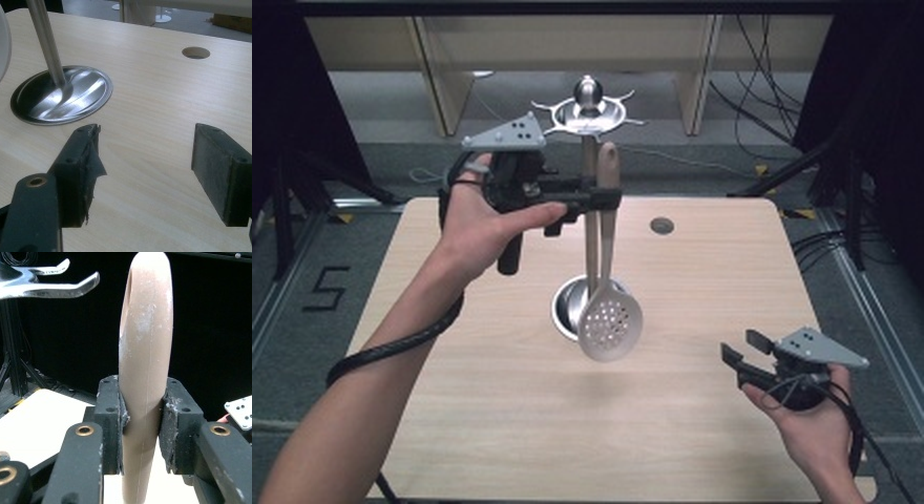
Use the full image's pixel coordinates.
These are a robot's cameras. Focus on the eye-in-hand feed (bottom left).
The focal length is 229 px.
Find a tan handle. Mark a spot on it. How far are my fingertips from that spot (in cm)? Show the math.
Where the fingertips would meet: at (139, 393), depth ≈ 11.4 cm
Tan handle: at (144, 357), depth ≈ 8.3 cm
Ahead = object depth − fingertip depth = 8.3 − 11.4 = -3.1 cm
Right of the fingertips ≈ -0.1 cm
Down from the fingertips ≈ -1.5 cm
Straight-line distance = √(ahead² + right² + down²) = √((-3.1)² + (-0.1)² + (-1.5)²) = 3.4 cm
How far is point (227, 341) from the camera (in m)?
1.006
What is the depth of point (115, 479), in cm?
46.0
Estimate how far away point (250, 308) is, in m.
0.912
